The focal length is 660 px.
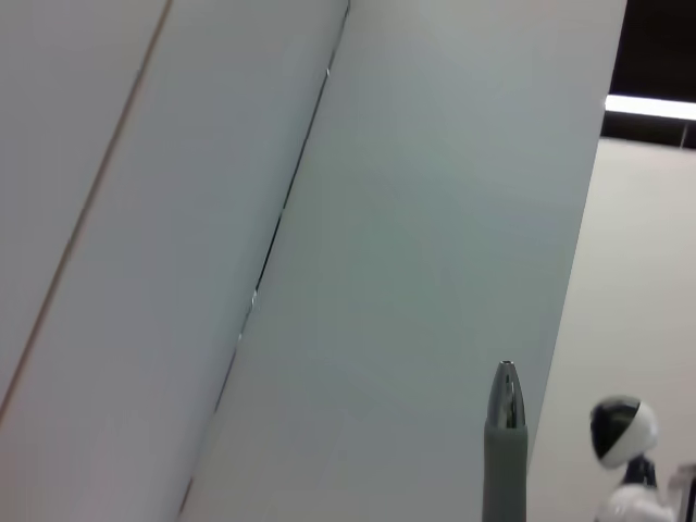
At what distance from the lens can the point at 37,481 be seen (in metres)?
0.55

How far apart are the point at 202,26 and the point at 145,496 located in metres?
0.50

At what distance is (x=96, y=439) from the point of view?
0.62 m

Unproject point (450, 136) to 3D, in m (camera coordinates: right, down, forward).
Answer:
(0.151, -0.176, 0.914)

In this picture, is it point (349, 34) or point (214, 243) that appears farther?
point (349, 34)

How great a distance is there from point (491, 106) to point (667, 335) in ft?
5.73

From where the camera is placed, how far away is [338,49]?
3.283ft

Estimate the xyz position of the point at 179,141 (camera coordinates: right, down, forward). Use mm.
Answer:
(-154, -117, 635)

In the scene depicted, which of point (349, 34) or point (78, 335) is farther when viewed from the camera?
point (349, 34)

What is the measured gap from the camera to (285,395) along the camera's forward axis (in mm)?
857

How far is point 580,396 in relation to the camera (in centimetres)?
234.3

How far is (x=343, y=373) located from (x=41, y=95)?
1.678ft

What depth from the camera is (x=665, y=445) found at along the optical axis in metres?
2.23

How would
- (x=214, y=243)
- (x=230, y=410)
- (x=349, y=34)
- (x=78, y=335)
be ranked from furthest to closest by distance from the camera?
1. (x=349, y=34)
2. (x=230, y=410)
3. (x=214, y=243)
4. (x=78, y=335)

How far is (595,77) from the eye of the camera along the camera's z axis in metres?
0.90

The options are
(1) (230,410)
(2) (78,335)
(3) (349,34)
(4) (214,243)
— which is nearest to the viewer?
(2) (78,335)

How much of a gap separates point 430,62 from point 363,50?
0.10m

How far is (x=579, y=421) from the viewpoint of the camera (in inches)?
91.83

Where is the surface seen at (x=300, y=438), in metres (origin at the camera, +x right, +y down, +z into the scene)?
(-0.051, 0.221, 0.837)

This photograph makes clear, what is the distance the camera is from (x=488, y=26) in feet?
3.12

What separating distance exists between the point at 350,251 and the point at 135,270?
35.1 centimetres

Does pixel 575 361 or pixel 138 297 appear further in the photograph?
pixel 575 361

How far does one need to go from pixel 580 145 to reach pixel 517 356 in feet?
0.96
